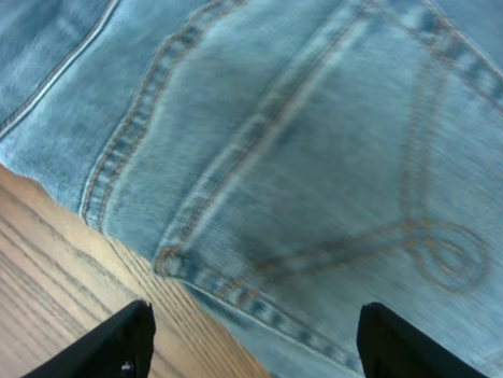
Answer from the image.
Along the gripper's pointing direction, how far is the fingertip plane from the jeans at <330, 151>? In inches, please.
4 in
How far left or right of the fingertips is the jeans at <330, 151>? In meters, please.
0.04 m to the right
